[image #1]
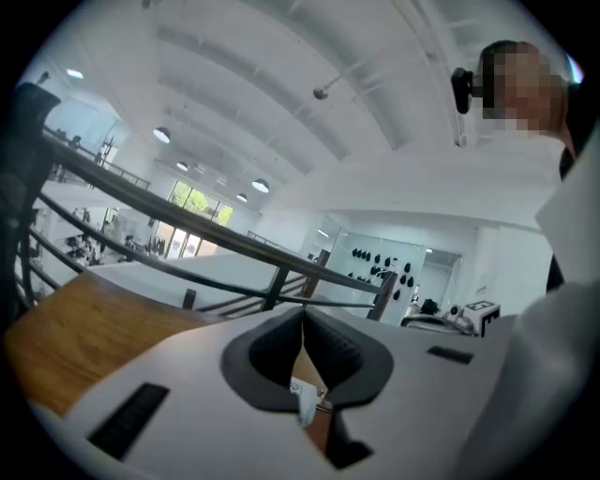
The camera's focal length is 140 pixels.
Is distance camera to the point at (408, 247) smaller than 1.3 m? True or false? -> false
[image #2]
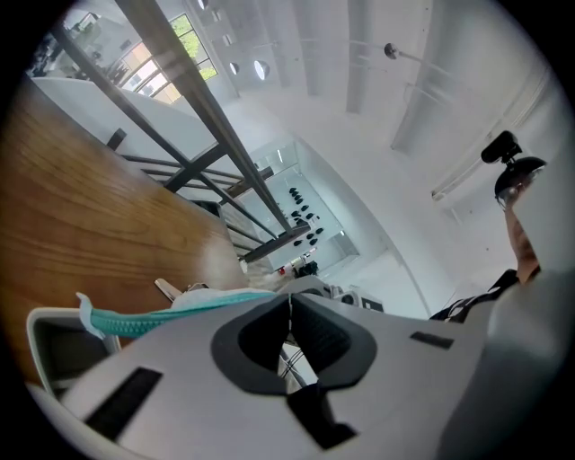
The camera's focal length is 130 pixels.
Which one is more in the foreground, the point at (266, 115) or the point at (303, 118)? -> the point at (303, 118)
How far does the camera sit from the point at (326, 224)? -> 3.89 m
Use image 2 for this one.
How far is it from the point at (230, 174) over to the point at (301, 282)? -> 2.46 m
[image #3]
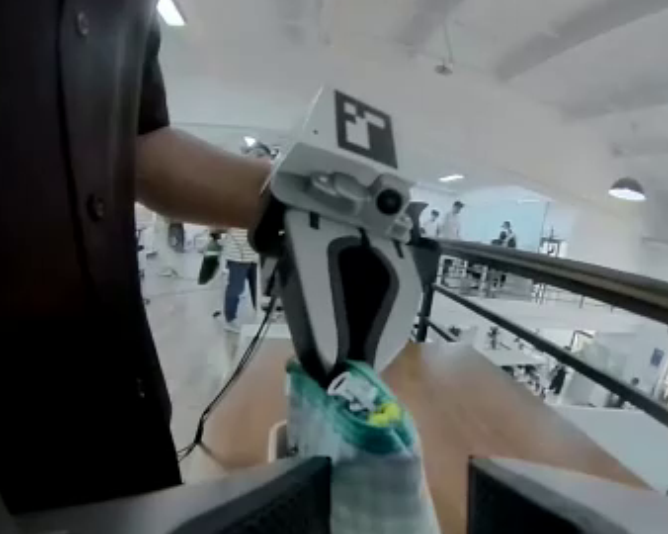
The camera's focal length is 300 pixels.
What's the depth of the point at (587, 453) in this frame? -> 0.29 m
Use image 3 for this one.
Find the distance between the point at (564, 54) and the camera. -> 2.67 m
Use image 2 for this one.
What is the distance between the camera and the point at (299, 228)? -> 1.98 m
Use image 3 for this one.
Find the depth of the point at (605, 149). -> 3.89 m
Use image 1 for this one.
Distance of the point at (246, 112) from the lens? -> 2.80 m
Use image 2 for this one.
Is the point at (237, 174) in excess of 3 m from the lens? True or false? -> false
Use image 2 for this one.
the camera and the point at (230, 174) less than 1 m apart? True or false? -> false
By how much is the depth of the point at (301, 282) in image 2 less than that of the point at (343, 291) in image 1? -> 3.84 m
